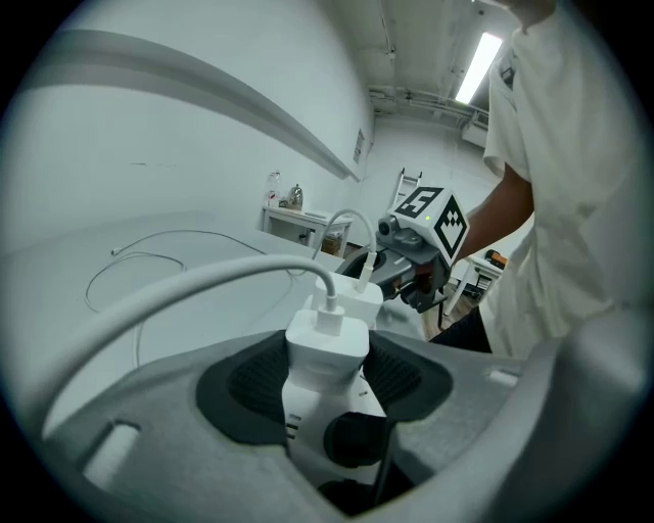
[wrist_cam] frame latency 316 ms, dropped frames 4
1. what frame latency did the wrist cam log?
316 ms
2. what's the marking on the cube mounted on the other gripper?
It has black and white square fiducial-style tags on its faces.
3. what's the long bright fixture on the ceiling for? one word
Lighting
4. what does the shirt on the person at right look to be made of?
It looks like soft woven or knit fabric.
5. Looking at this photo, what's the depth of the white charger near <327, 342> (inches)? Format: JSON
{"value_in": 3.2}
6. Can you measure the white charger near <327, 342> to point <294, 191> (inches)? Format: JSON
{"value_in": 56.3}
